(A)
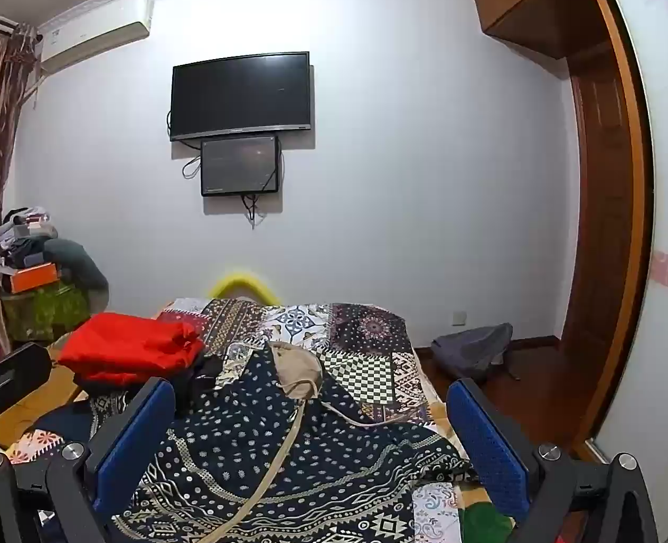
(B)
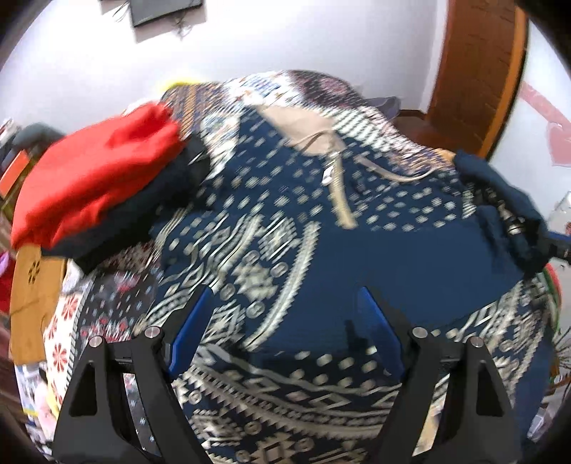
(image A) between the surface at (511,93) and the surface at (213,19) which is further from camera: the surface at (511,93)
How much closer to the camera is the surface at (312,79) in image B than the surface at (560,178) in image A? 1.12 metres
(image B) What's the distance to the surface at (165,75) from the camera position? about 0.88 metres
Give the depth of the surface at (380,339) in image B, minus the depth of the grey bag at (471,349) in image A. -1.46 metres
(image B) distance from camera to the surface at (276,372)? about 0.15 metres
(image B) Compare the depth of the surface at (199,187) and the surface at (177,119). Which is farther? the surface at (177,119)
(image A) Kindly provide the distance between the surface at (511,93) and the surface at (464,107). about 0.39 metres
